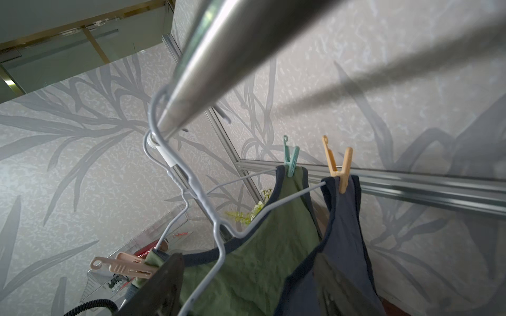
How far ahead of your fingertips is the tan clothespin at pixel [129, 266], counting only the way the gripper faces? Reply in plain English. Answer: The forward distance from the fingertips along the tool axis to the tan clothespin at pixel [129, 266] is 7.8 centimetres.
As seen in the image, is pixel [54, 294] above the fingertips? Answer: No.
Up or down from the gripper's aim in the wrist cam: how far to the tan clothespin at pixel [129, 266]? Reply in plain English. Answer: In the gripper's frame, the tan clothespin at pixel [129, 266] sits relative to its pointing line, up or down, at 12.1 centimetres down.
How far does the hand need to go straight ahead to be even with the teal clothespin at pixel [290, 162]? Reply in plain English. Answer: The forward distance from the fingertips along the tool axis to the teal clothespin at pixel [290, 162] is 23.9 centimetres.
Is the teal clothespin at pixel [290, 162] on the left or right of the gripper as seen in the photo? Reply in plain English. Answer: For alignment with the teal clothespin at pixel [290, 162], the direction of travel is right.
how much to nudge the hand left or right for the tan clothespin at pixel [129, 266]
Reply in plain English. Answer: The arm's lateral step to align the jaws with the tan clothespin at pixel [129, 266] is 14.8 centimetres left.
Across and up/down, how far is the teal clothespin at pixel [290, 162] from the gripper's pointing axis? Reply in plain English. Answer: Aligning the claw with the teal clothespin at pixel [290, 162] in the gripper's frame takes 8.0 centimetres right and 6.9 centimetres down.
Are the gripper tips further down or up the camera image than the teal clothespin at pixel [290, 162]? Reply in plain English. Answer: In the camera image, the gripper tips appear further down.
